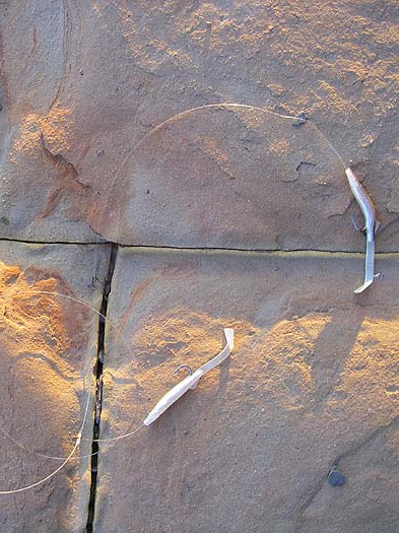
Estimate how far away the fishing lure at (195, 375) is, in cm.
46.2
